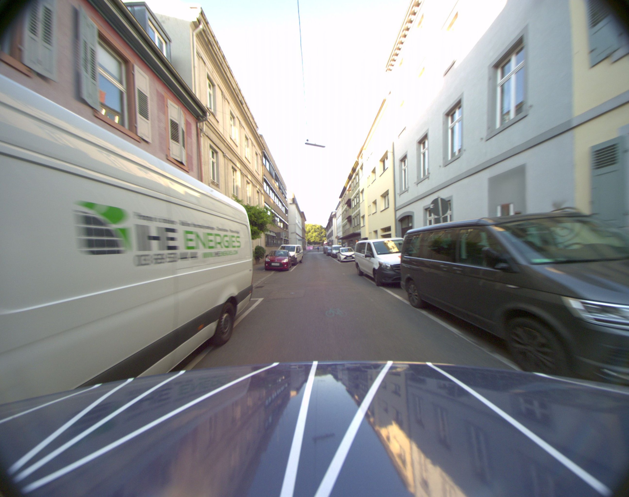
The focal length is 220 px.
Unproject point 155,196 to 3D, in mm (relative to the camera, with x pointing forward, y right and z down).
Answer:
(2233, -1617, -547)

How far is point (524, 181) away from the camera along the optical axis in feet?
20.4

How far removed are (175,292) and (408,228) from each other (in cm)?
1472

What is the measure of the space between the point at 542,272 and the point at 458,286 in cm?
116

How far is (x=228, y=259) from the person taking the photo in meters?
3.81

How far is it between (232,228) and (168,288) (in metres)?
1.95

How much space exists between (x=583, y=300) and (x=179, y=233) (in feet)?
13.6

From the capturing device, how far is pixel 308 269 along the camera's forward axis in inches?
657

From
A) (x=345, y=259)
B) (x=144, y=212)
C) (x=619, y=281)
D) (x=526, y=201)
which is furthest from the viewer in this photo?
(x=345, y=259)

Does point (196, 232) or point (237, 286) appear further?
point (237, 286)

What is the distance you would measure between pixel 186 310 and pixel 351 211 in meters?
34.8

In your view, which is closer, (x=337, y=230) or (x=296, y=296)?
(x=296, y=296)

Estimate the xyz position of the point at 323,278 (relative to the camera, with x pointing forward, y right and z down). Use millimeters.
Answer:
(11847, 392, 1497)

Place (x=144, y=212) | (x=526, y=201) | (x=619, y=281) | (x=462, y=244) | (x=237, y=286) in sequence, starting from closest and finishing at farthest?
(x=144, y=212), (x=619, y=281), (x=462, y=244), (x=237, y=286), (x=526, y=201)

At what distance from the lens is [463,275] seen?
343 cm

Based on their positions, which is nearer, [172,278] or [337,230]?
[172,278]

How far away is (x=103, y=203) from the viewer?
65.8 inches

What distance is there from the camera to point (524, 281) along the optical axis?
2551mm

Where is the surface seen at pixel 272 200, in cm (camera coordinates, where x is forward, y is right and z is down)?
(2866, -563, -653)

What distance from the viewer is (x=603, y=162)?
452cm

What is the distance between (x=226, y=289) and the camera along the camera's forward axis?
3640mm

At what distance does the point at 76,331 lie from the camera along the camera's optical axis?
1.40m

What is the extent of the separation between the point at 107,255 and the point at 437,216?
24.8 feet
